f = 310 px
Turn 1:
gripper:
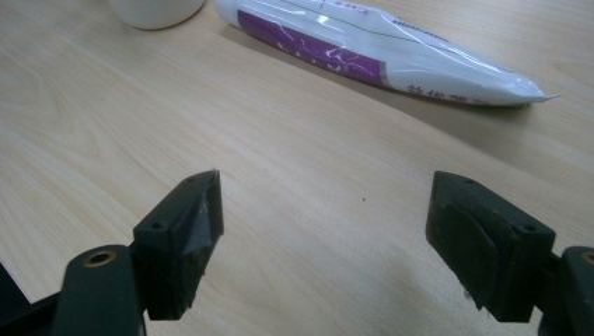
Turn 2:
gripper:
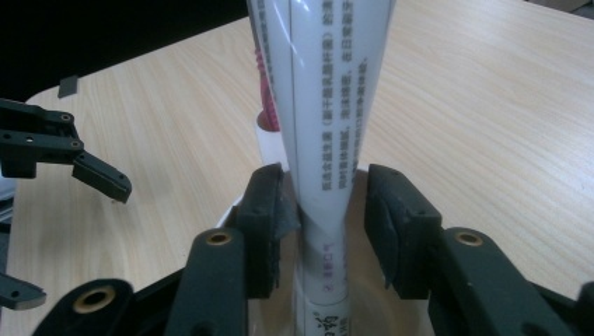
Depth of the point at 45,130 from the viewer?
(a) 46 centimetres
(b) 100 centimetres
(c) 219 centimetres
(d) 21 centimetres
d
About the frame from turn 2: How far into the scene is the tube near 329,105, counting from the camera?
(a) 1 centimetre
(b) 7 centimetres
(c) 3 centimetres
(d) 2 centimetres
b
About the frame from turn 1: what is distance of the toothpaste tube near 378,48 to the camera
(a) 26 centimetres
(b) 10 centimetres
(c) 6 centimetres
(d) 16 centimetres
d
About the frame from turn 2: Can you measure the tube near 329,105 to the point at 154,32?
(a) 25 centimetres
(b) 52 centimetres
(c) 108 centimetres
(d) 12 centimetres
b
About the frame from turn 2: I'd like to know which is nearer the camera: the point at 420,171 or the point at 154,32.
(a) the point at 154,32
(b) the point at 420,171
b
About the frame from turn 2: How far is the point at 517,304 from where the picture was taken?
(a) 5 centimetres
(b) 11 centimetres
a
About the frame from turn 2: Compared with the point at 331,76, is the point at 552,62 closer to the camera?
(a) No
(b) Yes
a
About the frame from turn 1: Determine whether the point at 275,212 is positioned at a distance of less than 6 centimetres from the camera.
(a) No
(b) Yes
a
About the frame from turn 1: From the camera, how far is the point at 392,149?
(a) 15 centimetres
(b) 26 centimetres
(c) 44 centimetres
a
